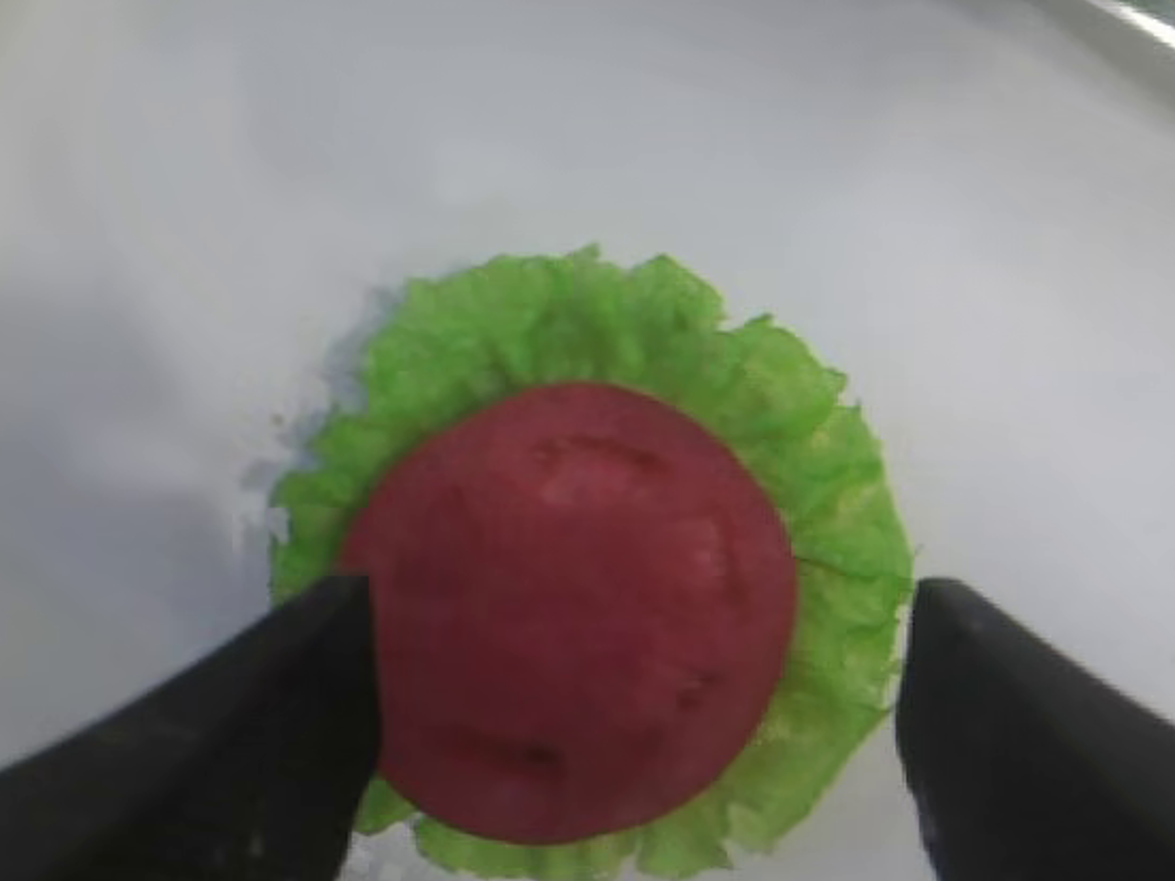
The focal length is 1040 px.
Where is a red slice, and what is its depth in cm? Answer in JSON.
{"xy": [578, 559], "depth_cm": 17.5}
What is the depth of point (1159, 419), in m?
0.21
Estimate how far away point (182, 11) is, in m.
0.20
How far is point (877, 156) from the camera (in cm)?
20.3
